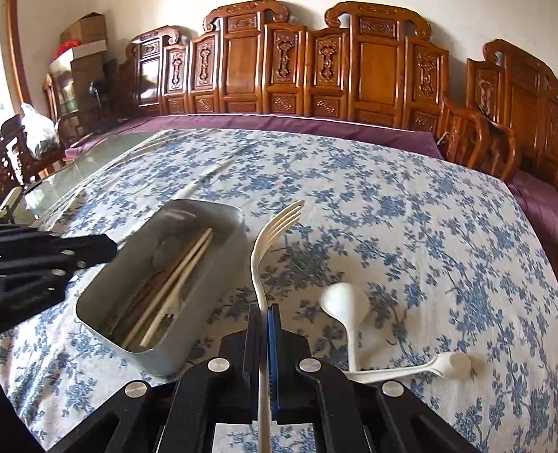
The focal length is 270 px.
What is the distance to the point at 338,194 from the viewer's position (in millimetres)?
443

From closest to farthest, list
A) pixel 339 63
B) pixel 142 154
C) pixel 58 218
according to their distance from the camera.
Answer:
pixel 58 218, pixel 142 154, pixel 339 63

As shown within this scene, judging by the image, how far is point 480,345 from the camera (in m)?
0.211

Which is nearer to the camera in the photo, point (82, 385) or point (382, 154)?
point (82, 385)

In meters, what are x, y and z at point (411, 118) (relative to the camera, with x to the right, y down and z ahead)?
(0.632, -0.522, 1.078)

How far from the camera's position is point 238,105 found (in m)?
1.354

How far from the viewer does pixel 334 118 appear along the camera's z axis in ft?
3.927

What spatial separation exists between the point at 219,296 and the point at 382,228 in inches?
9.79

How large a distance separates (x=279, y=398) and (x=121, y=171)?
673mm

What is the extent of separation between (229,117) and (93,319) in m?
1.233

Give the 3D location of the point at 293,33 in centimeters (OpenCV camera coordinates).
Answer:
(9.1, -99.0, 109.2)

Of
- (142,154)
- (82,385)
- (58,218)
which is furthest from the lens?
(142,154)

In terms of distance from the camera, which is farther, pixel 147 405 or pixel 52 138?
pixel 52 138

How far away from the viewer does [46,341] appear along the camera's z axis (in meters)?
0.213

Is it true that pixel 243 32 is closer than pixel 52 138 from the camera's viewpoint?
Yes

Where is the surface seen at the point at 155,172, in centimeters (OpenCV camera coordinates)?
(-27.7, -12.6, 54.6)

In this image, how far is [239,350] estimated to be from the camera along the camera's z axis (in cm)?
8.6

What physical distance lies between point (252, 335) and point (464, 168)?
70.9 cm

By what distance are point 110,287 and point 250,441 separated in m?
0.222

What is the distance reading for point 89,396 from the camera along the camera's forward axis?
0.568ft

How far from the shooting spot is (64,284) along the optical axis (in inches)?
4.37

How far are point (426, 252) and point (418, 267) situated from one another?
0.037 m

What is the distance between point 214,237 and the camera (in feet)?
1.161
